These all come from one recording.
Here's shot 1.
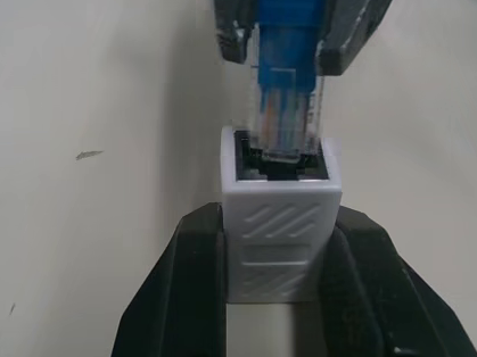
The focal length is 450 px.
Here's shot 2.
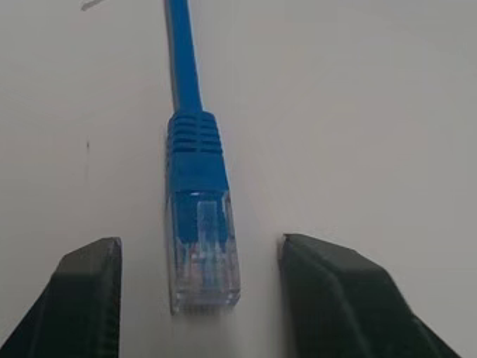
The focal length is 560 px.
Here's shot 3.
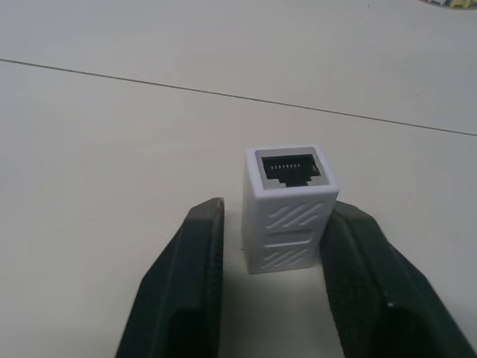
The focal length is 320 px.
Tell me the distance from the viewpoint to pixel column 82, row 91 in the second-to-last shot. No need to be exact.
approximately 5 inches
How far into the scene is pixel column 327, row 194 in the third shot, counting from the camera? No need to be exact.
approximately 3 inches
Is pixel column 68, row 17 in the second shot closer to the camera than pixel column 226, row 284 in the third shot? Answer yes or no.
no
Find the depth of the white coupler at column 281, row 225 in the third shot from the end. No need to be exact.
approximately 3 inches
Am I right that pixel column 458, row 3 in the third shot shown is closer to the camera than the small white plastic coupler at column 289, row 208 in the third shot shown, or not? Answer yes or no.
no
